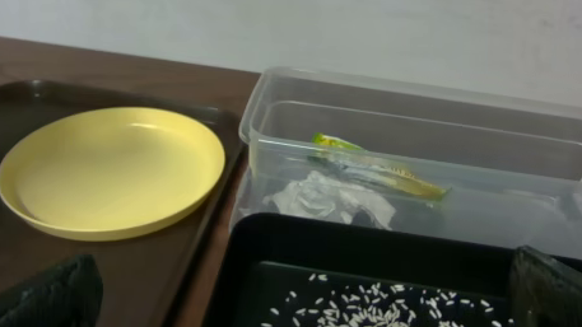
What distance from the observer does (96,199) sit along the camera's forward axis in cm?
34.9

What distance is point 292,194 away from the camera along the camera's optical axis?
331 mm

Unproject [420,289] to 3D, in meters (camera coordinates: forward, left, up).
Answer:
(0.308, -0.095, -0.092)

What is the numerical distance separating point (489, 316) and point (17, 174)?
38.8 centimetres

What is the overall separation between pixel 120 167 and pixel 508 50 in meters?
0.50

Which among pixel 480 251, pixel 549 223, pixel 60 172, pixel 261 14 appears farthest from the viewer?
pixel 261 14

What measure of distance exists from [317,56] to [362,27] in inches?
2.92

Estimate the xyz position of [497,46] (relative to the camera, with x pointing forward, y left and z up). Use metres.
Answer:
(0.543, -0.279, 0.158)

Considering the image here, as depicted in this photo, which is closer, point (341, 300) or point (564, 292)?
point (564, 292)

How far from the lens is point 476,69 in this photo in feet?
1.85

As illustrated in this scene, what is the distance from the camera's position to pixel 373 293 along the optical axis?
0.994 feet

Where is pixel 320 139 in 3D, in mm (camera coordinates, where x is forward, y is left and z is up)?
(372, -26, 22)

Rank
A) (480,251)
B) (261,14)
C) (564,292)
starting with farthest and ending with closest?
(261,14)
(480,251)
(564,292)

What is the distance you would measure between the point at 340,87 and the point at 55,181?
26.2cm

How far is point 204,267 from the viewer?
309 mm

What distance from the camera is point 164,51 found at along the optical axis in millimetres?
604

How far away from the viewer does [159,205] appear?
1.149ft

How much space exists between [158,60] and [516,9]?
1.640 ft

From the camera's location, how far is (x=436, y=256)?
294 millimetres

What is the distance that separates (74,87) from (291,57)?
0.28 m

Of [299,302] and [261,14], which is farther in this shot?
[261,14]

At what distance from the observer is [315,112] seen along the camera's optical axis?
0.38 m

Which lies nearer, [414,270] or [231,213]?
[414,270]
